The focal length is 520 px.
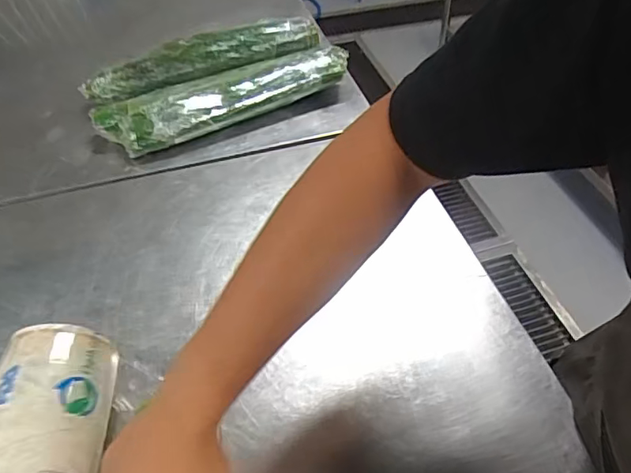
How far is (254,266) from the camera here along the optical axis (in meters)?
0.37

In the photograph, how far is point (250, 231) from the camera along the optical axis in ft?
2.05

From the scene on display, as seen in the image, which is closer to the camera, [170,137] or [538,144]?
[538,144]

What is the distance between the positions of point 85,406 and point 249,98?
0.48 m

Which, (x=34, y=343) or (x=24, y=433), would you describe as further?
(x=34, y=343)

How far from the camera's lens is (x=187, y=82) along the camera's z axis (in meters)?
0.78

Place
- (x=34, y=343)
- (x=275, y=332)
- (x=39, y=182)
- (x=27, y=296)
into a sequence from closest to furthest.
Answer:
(x=275, y=332) < (x=34, y=343) < (x=27, y=296) < (x=39, y=182)

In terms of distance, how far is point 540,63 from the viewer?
1.019 feet

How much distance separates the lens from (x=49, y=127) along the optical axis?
2.572 feet

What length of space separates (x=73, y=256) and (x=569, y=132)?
530mm

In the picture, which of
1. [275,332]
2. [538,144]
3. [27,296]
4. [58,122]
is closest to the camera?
[538,144]

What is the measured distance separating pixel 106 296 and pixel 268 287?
0.908 ft

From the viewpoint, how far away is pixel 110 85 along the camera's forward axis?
0.78 m

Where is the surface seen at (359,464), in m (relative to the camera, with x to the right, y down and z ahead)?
(0.038, 0.197, 0.446)

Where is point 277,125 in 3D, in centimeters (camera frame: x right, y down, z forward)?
(-5.5, -16.2, 77.0)

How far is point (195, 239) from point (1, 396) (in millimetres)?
267

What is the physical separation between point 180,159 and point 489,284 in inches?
17.20

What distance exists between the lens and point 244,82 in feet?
2.48

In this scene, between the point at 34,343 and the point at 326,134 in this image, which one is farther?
the point at 326,134

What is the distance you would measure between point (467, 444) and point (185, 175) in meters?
0.48

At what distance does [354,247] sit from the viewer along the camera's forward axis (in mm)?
393

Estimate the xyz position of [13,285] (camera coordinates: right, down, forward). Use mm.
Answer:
(-337, 55, 599)

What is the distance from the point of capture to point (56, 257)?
0.62 meters
